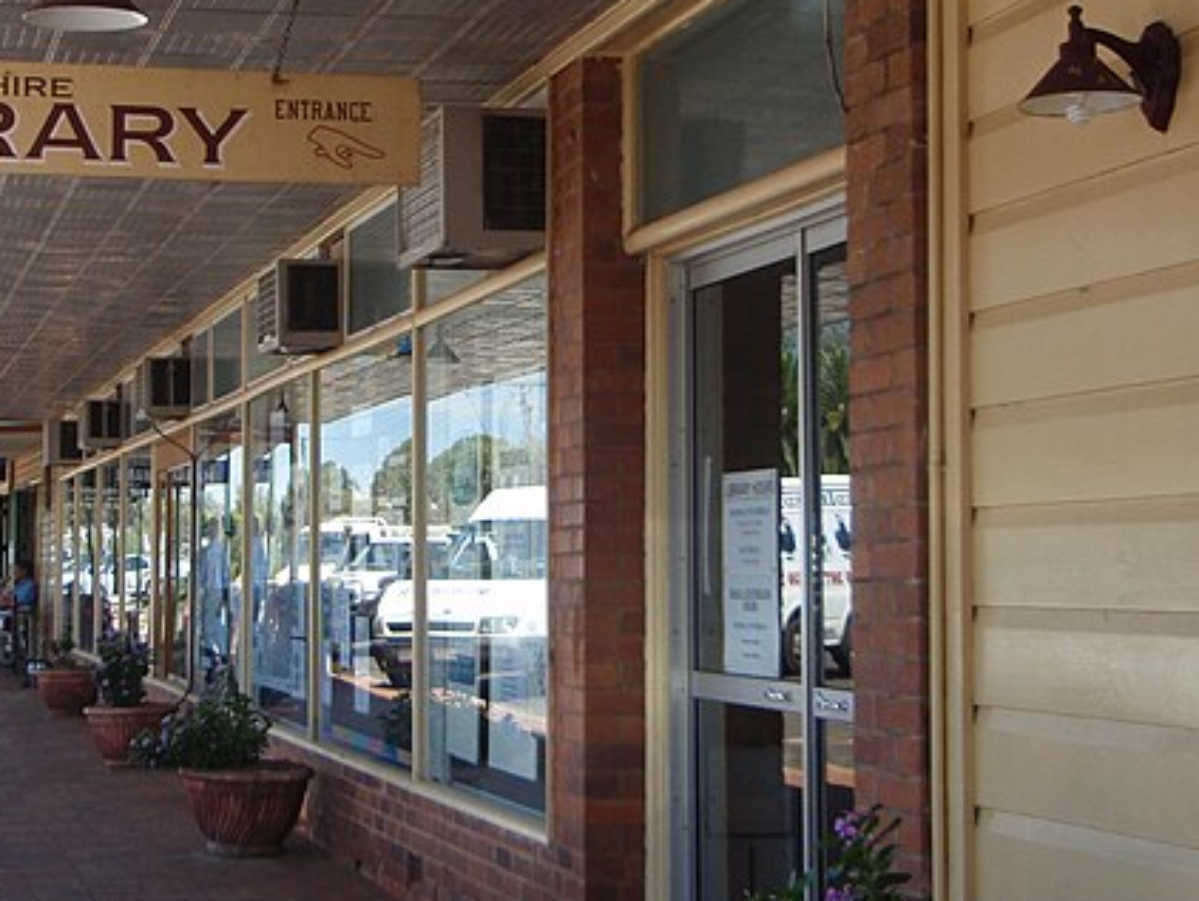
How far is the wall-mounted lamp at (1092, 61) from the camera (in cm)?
421.9
